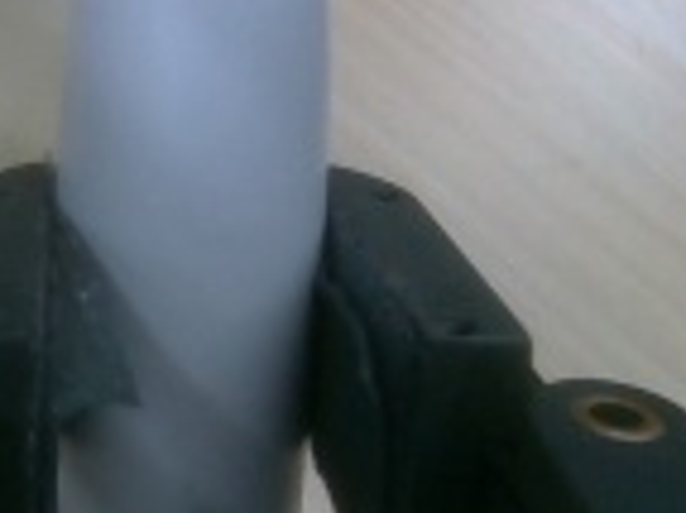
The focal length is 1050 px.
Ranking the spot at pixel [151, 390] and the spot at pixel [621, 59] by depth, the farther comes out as the spot at pixel [621, 59].
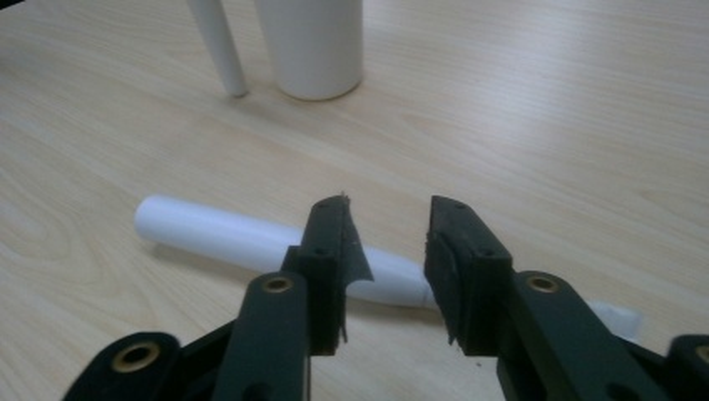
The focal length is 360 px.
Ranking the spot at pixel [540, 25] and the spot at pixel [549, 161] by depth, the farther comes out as the spot at pixel [540, 25].
